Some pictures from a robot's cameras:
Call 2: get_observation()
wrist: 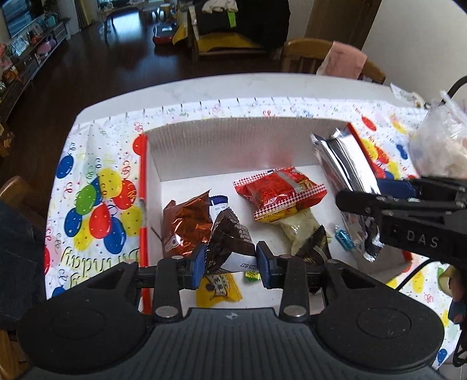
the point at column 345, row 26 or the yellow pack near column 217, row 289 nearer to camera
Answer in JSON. {"value": "yellow pack near column 217, row 289"}
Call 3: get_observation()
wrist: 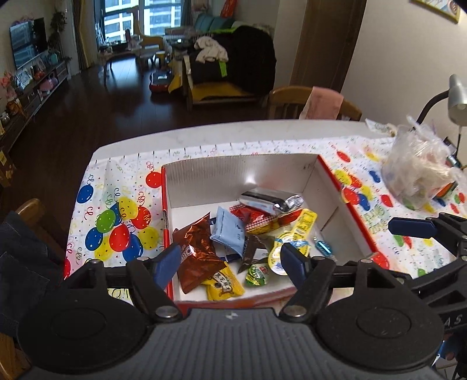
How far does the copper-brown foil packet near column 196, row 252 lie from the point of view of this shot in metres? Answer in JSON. {"value_m": 0.285}
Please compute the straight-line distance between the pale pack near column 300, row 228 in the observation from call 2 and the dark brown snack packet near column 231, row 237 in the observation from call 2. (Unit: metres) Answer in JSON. {"value_m": 0.135}
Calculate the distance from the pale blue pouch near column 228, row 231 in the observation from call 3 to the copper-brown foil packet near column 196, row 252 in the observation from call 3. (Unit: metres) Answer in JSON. {"value_m": 0.066}
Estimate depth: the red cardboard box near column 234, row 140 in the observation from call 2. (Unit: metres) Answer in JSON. {"value_m": 0.277}
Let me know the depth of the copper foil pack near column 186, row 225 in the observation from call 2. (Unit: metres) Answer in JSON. {"value_m": 0.226}
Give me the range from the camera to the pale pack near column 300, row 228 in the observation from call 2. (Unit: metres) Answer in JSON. {"value_m": 0.257}
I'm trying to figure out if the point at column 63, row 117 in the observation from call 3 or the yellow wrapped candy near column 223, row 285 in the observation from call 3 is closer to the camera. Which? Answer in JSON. {"value": "yellow wrapped candy near column 223, row 285 in the observation from call 3"}
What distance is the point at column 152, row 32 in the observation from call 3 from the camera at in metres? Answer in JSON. {"value_m": 3.382}
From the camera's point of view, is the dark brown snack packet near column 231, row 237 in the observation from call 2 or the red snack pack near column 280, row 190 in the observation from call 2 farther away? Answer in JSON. {"value": "red snack pack"}
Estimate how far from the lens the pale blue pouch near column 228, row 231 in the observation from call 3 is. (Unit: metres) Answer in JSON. {"value_m": 0.331}
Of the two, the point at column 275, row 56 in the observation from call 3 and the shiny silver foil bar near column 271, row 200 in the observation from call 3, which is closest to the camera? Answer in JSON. {"value": "shiny silver foil bar near column 271, row 200 in the observation from call 3"}
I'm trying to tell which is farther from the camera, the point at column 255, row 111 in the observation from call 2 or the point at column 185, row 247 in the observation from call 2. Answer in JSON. {"value": "point at column 255, row 111 in the observation from call 2"}
